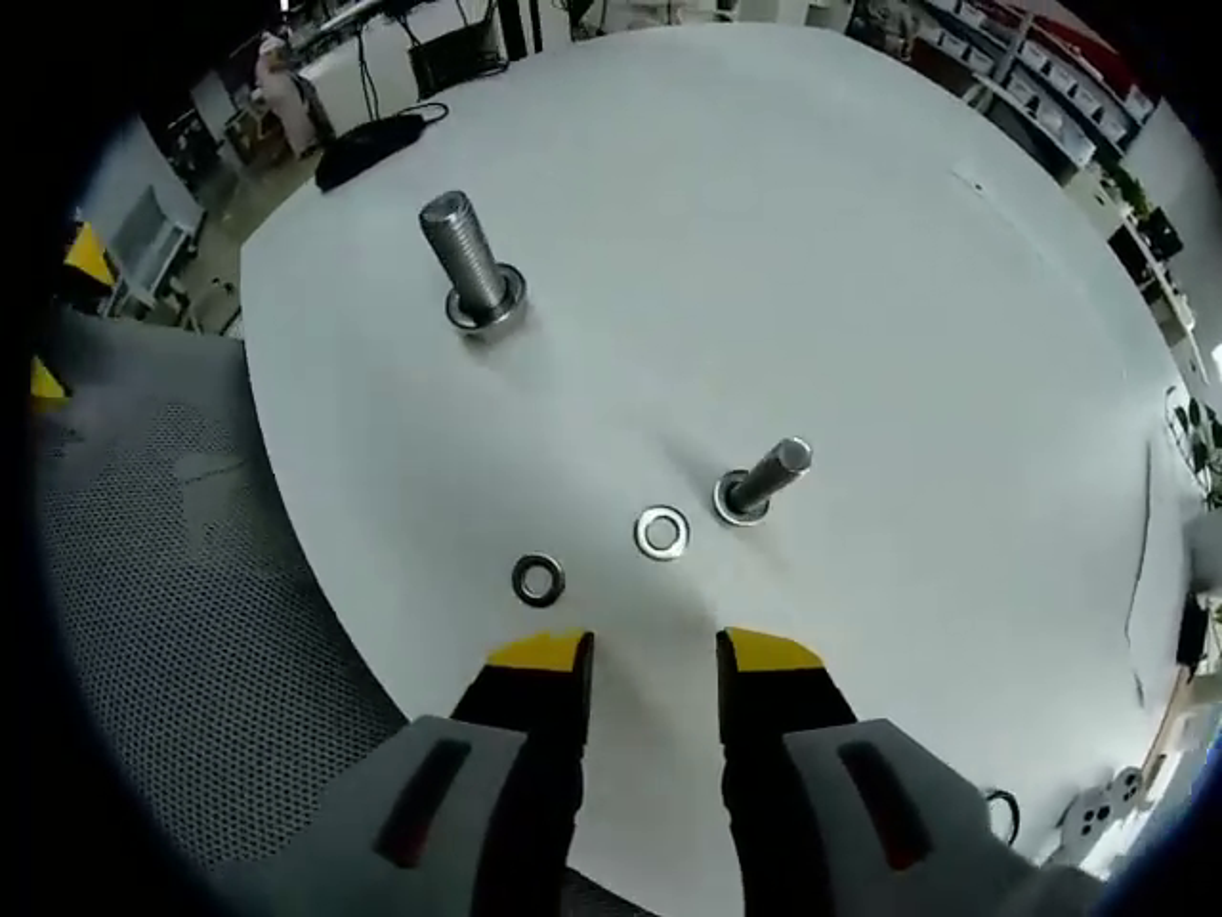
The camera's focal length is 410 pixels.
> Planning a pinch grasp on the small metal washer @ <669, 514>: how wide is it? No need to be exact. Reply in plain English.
Side to side, the width of the small metal washer @ <669, 514> is about 19 mm.
